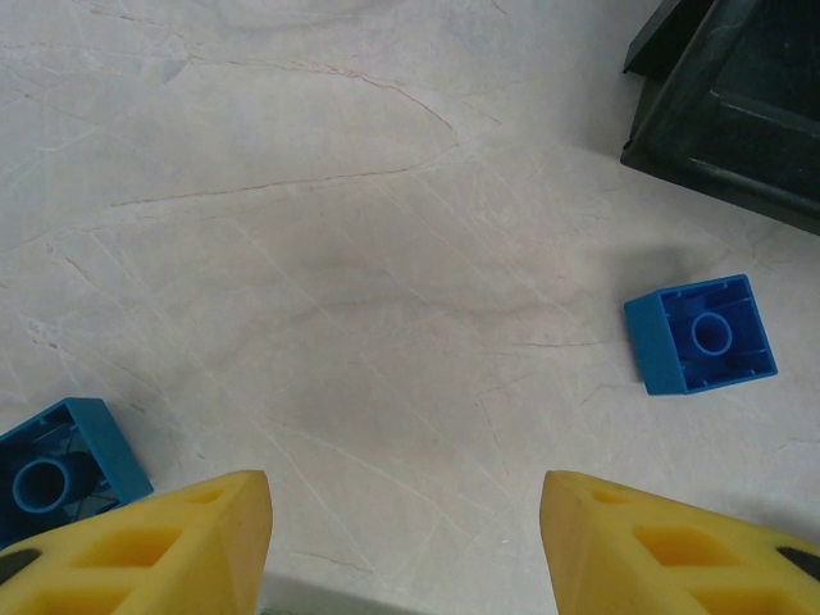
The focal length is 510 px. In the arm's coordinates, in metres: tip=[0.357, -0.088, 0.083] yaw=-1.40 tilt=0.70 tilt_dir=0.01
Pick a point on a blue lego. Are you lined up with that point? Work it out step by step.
Blue lego: pixel (698, 336)
Where the gripper would land, going straight down: (377, 472)
Gap right in the image ≈ 0.100 m
Gap up in the image ≈ 0.041 m
Image right, in the arm's axes = (cos(yaw), sin(yaw)) = (cos(-1.40), sin(-1.40)) = (0.170, -0.985)
Image up, in the arm's axes = (-sin(yaw), cos(yaw)) = (0.985, 0.170)
Move = gap right × image right + gap up × image up = 0.100 × (0.170, -0.985) + 0.041 × (0.985, 0.170) = (0.057, -0.092) m
Goal = tip + move = (0.357, -0.088) + (0.057, -0.092) = (0.414, -0.180) m
Distance to move = √(0.057² + (-0.092)²) = 0.108 m
Lined up (within 0.02 m)? 0.108 ≥ 0.02, so no
